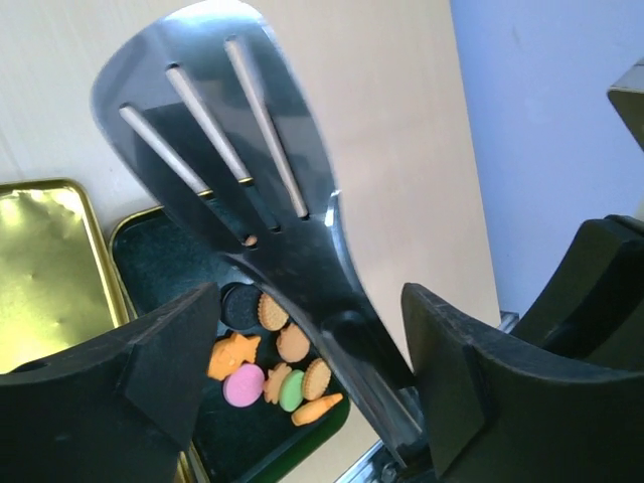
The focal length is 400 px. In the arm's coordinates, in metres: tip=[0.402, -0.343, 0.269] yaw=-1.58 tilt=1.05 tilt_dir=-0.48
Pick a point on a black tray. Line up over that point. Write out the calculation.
Black tray: pixel (152, 253)
Where the gripper would land: (309, 290)
Gap right in the picture ≈ 0.006 m, ignoring height (the point only appears left of the landing spot because of the viewpoint)
Gap up in the picture ≈ 0.011 m
Picture right, in the arm's axes = (cos(yaw), sin(yaw)) = (cos(-1.58), sin(-1.58)) = (-0.009, -1.000)
Picture up, in the arm's axes = (-sin(yaw), cos(yaw)) = (1.000, -0.009)
Move = gap right × picture right + gap up × picture up = 0.006 × (-0.009, -1.000) + 0.011 × (1.000, -0.009) = (0.011, -0.006) m
Target = tip + move = (0.402, -0.343) + (0.011, -0.006) = (0.413, -0.349) m
Length of the move = √(0.011² + (-0.006)²) = 0.013 m
Lined up to begin with (within 0.02 m)? 0.013 < 0.02, so yes
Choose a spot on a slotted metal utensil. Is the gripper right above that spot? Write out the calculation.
Slotted metal utensil: pixel (253, 192)
Where the gripper would land: (309, 290)
Gap right in the picture ≈ -0.037 m
Gap up in the picture ≈ 0.031 m
Picture right, in the arm's axes = (cos(yaw), sin(yaw)) = (cos(-1.58), sin(-1.58)) = (-0.009, -1.000)
Picture up, in the arm's axes = (-sin(yaw), cos(yaw)) = (1.000, -0.009)
Move = gap right × picture right + gap up × picture up = -0.037 × (-0.009, -1.000) + 0.031 × (1.000, -0.009) = (0.031, 0.037) m
Target = tip + move = (0.402, -0.343) + (0.031, 0.037) = (0.433, -0.306) m
Length of the move = √(0.031² + 0.037²) = 0.048 m
Lined up (within 0.02 m)? 0.048 ≥ 0.02, so no
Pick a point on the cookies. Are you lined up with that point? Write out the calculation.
Cookies: pixel (276, 381)
Where the gripper would land: (309, 290)
Gap right in the picture ≈ 0.125 m, ignoring height (the point only appears left of the landing spot because of the viewpoint)
Gap up in the picture ≈ -0.127 m
Picture right, in the arm's axes = (cos(yaw), sin(yaw)) = (cos(-1.58), sin(-1.58)) = (-0.009, -1.000)
Picture up, in the arm's axes = (-sin(yaw), cos(yaw)) = (1.000, -0.009)
Move = gap right × picture right + gap up × picture up = 0.125 × (-0.009, -1.000) + (-0.127) × (1.000, -0.009) = (-0.128, -0.124) m
Target = tip + move = (0.402, -0.343) + (-0.128, -0.124) = (0.274, -0.467) m
Length of the move = √((-0.128)² + (-0.124)²) = 0.178 m
Lined up (within 0.02 m)? 0.178 ≥ 0.02, so no
